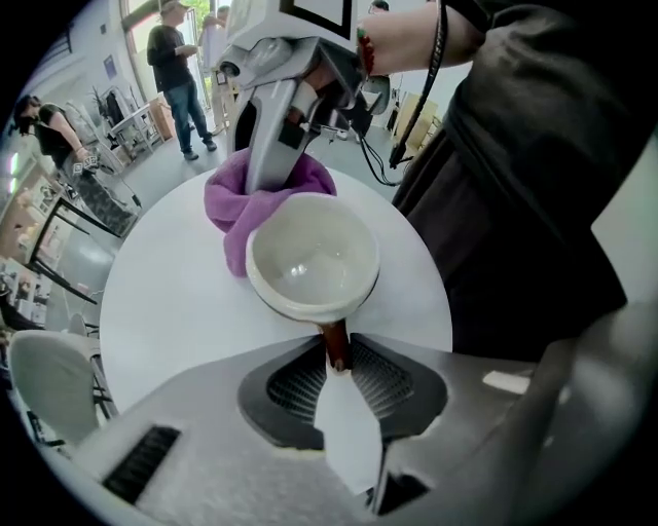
In camera coordinates, the surface at <377, 302> has a depth of 17 centimetres.
In camera coordinates, the surface at <388, 326> has a depth of 16 centimetres.
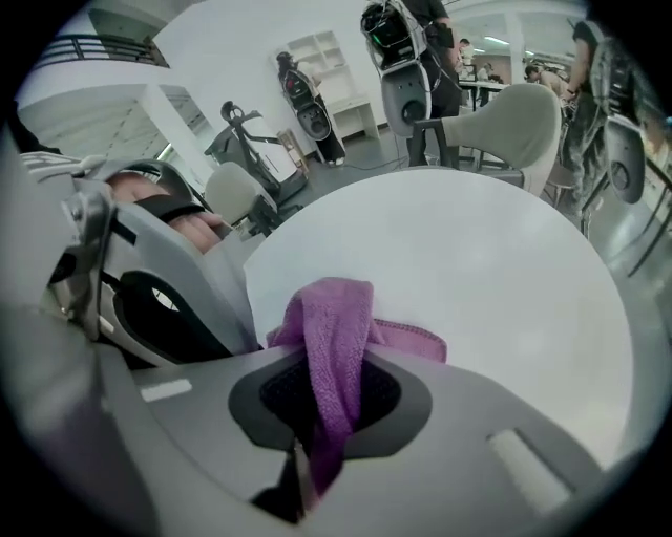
In camera coordinates, the surface at <313, 331> has a depth of 9 centimetres.
In camera coordinates, the surface at <369, 210> has a depth of 20 centimetres.
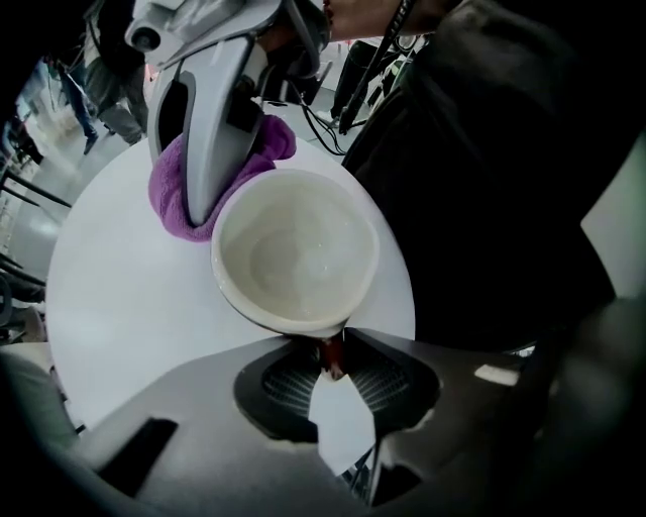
In camera coordinates, the surface at <240, 173> has a depth of 8 centimetres.
In camera coordinates, the surface at <393, 280> has a depth of 18 centimetres.
